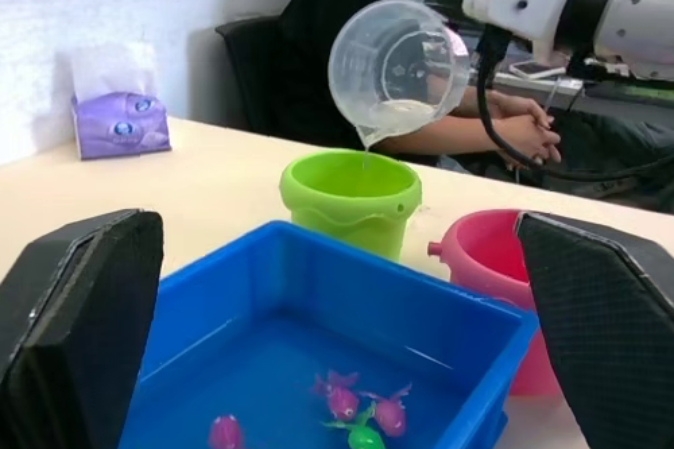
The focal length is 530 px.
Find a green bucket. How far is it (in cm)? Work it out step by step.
Pixel: (320, 194)
Endpoints: (285, 169), (409, 216)
Apparent size = sqrt((409 - 285)**2 + (216 - 169)**2) = 133 px
Real size ~ 10.4 cm
Depth = focal length * real size / apparent size = 530 * 10.4 / 133 = 41.4 cm
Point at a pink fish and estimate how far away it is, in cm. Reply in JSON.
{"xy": [227, 437], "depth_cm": 27.4}
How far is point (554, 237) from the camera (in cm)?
8.6
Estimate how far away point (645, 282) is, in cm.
6.6
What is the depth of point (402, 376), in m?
0.325
